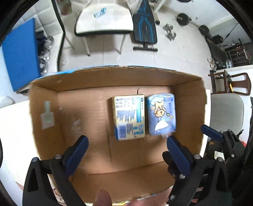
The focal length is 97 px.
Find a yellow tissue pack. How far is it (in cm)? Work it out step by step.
Pixel: (128, 116)
Edges: (127, 95), (131, 139)
Apparent size = √((131 - 127)² + (139 - 95)²) = 44 px
Actual size ≈ 8.5 cm
Distance = focal length × actual size / apparent size = 97 × 8.5 / 44 = 18.7 cm
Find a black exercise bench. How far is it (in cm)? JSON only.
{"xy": [144, 24], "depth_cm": 73.5}
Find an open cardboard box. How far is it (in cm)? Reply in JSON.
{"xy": [88, 79], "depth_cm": 14.3}
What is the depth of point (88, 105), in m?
0.197
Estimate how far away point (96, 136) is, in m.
0.204
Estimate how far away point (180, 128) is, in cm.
22.1
